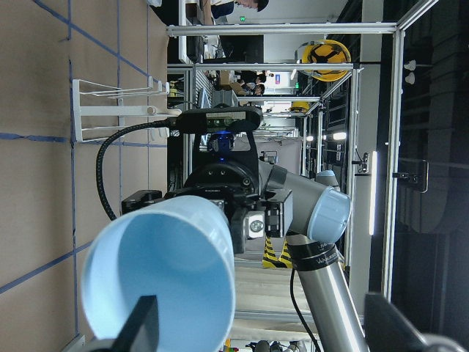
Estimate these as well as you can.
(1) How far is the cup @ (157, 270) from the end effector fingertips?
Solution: ~85 mm
